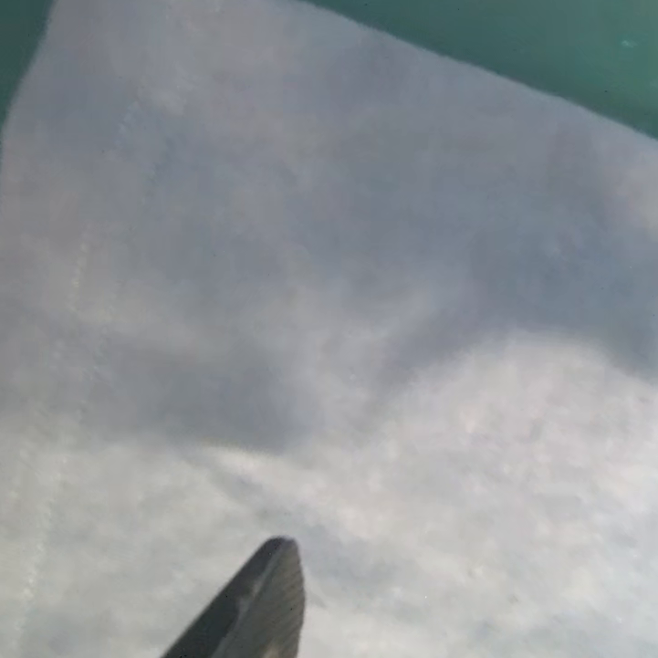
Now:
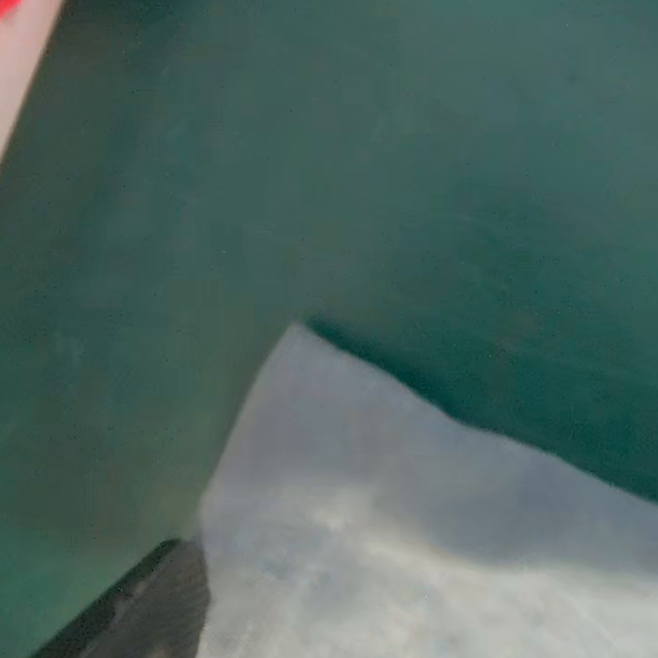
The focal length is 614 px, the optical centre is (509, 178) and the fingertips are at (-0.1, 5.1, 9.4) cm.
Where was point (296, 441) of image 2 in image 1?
[120, 10]
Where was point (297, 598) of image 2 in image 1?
[142, 177]
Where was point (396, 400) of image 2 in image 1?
out of view
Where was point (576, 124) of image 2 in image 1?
out of view
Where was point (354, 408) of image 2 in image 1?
out of view
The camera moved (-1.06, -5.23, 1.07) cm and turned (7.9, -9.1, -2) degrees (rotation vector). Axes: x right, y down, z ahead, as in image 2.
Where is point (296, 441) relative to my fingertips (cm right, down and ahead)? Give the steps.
Match in image 1: (120, 10)
Lens distortion: small, but non-square pixels can throw off triangulation
Depth: about 10.2 cm
Right of the camera: about -3.5 cm
Down from the camera: about 4.1 cm
Offset = (right, down, depth) - fingertips = (-3.5, 4.1, 10.2) - (-0.1, 5.1, 9.4) = (-3.4, -1.0, 0.8) cm
Between the fingers? maybe
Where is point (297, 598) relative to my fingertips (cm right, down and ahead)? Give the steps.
Match in image 1: (142, 177)
Lens distortion: small
With the camera's turn undone = (142, 177) rotated by (-7.9, 9.1, 2) degrees = (261, 249)
Disparity in y = 249 - 598 = -349 px
Pixels from centre = 249 - 178 = 71 px
Depth = (focal length * move down - pixels from centre * move ahead) / disparity = (614 * (-5.23) - 71 * 1.07) / (-349) = (-3211.22 - 75.97) / (-349) = -3287.19 / (-349) = 9.4 cm
Right of the camera: about -3.2 cm
Down from the camera: about 6.0 cm
Offset = (right, down, depth) - fingertips = (-3.2, 6.0, 9.4) - (-0.1, 5.1, 9.4) = (-3.1, 0.9, 0.0) cm
Between the fingers? maybe
